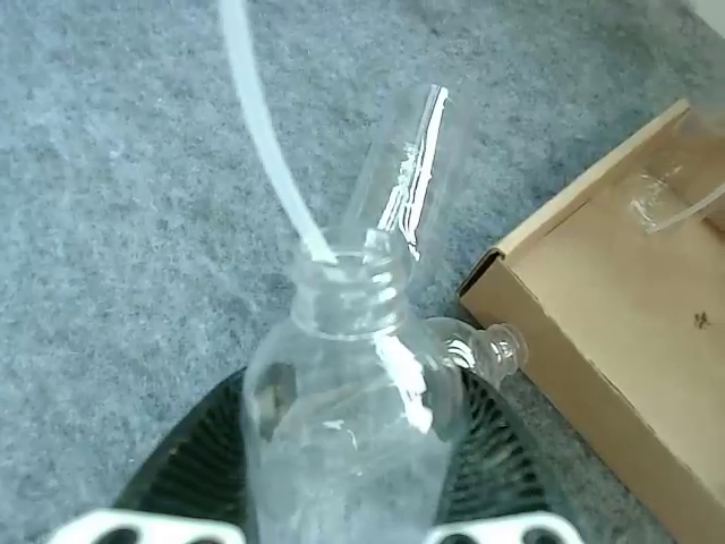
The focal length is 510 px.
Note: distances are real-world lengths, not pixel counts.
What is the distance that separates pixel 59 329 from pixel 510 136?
0.223m

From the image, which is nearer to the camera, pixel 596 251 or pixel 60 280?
pixel 60 280

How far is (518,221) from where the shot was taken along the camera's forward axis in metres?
0.245

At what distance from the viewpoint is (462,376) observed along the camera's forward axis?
0.112 meters

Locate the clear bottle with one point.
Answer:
(344,339)

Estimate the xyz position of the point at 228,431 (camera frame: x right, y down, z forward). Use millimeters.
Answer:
(-28, 30, 97)

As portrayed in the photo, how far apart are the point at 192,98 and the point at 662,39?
11.95 inches

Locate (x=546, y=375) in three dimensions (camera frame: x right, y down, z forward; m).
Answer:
(0.065, 0.039, 0.194)

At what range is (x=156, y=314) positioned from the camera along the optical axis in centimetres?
19.0

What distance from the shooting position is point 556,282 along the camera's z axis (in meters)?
0.232

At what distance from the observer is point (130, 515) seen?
7.0cm

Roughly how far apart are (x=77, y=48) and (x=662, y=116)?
0.897ft

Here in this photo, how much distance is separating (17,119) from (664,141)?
297 millimetres

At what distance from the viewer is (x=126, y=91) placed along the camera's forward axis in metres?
0.232

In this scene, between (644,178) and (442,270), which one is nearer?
(442,270)

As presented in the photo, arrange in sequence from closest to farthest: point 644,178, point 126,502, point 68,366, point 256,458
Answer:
point 126,502 < point 256,458 < point 68,366 < point 644,178

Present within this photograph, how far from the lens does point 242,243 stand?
0.690ft

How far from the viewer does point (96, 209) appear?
0.668 feet
